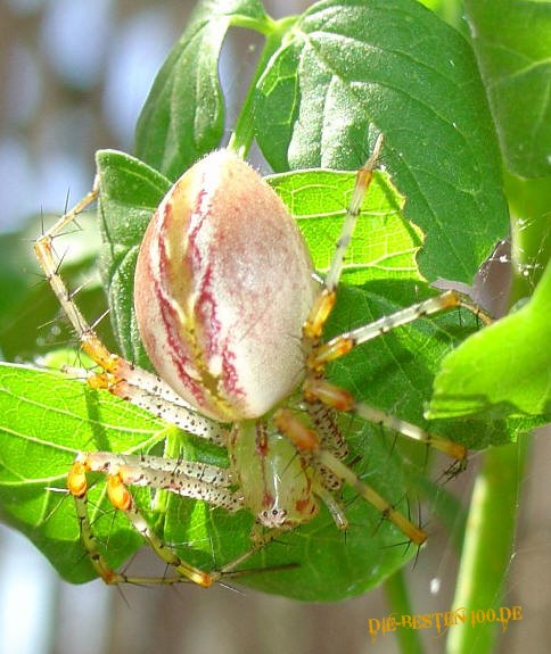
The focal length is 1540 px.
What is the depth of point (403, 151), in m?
0.074
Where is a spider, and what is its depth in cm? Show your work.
Position in the image: (236, 364)
Opposite edges: (219, 152), (249, 555)
Apparent span = sqrt((249 - 219)^2 + (555 - 152)^2) = 404 px
Physical span ≈ 2.0 cm
Distance = focal length * physical span / apparent span = 1540 * 2.0 / 404 = 7.6 cm
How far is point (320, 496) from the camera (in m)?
0.085
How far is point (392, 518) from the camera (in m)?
0.082
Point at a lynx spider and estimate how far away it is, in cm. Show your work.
Position in the image: (266, 433)
Opposite edges: (68, 474), (471, 307)
Apparent span = sqrt((471 - 68)^2 + (474 - 307)^2) = 436 px
Physical span ≈ 2.4 cm
Distance = focal length * physical span / apparent span = 1540 * 2.4 / 436 = 8.5 cm
